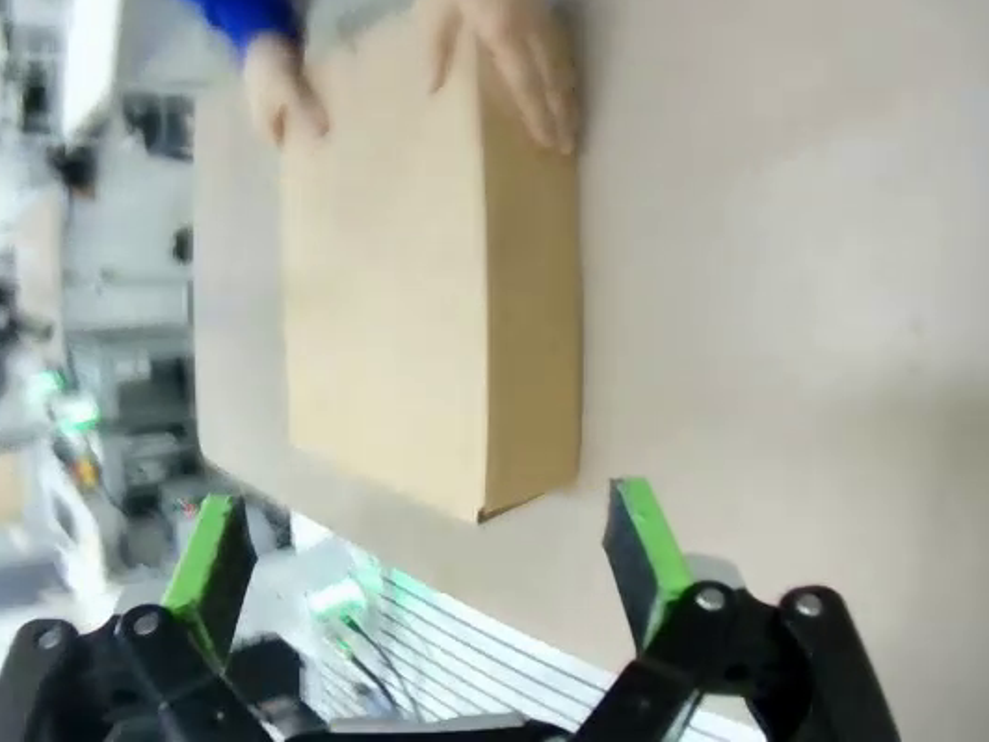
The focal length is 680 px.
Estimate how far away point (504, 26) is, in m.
0.392
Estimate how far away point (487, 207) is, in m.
0.421
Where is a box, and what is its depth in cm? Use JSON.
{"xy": [430, 225], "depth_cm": 45.3}
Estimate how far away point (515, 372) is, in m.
0.432
